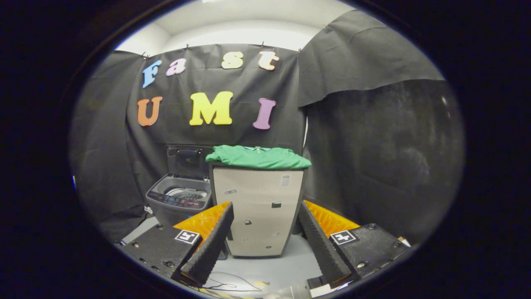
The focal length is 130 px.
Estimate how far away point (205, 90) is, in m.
0.864
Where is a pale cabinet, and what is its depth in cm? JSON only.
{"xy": [257, 207], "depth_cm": 51.1}
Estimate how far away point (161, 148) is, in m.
0.879
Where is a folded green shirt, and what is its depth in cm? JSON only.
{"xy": [258, 157], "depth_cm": 54.3}
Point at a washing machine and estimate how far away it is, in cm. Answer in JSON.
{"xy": [179, 199], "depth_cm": 50.1}
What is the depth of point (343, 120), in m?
0.631
